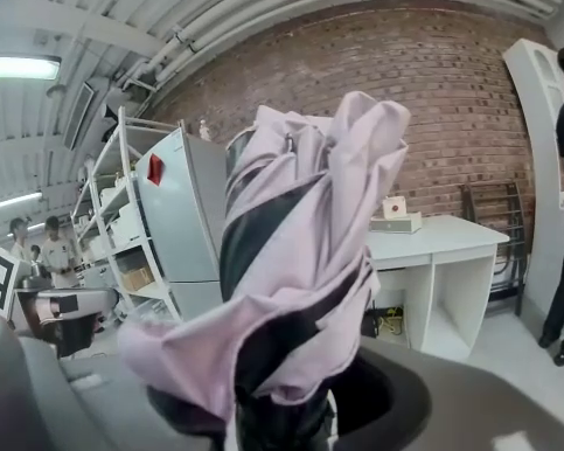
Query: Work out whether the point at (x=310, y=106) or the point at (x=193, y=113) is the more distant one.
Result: the point at (x=193, y=113)
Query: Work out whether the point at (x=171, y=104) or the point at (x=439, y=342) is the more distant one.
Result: the point at (x=171, y=104)
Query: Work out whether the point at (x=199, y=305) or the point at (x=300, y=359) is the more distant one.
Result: the point at (x=199, y=305)
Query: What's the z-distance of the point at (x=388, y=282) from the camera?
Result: ~106.1 cm
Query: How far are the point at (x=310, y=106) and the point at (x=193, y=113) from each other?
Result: ~108.6 cm
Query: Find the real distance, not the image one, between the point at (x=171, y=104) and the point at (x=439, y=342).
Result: ~295.8 cm
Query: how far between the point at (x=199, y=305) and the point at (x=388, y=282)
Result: ~127.8 cm
